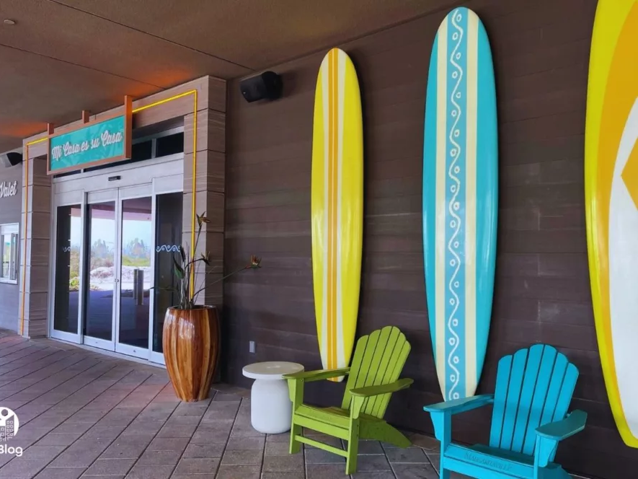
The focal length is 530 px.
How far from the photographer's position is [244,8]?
3.63 meters

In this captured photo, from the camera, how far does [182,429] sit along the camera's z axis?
145 inches

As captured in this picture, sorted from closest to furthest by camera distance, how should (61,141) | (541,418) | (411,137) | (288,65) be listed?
1. (541,418)
2. (411,137)
3. (288,65)
4. (61,141)

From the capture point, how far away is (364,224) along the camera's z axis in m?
4.04

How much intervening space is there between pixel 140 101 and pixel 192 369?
303 centimetres

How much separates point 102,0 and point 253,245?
7.52 feet

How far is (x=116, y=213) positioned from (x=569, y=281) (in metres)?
5.06

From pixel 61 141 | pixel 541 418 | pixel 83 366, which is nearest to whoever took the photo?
pixel 541 418

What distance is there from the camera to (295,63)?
459 centimetres

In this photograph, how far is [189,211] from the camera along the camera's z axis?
199 inches

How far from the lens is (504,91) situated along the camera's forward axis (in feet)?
11.0

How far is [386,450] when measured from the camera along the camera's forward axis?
3382 mm

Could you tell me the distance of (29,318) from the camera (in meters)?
7.28

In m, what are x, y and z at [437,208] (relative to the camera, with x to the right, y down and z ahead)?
(0.79, -0.21, 3.55)

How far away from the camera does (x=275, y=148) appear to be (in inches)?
185

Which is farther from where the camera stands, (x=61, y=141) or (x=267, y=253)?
(x=61, y=141)

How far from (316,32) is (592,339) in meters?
2.83

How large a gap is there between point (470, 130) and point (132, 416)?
3178 millimetres

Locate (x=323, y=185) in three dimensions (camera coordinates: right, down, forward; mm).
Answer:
(33, -429, 4229)

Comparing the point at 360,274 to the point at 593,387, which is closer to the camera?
the point at 593,387

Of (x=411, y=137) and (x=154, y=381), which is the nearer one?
(x=411, y=137)

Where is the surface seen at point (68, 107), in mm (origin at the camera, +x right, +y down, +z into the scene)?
(-2918, -1534, 6092)

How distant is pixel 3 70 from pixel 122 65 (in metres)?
1.15
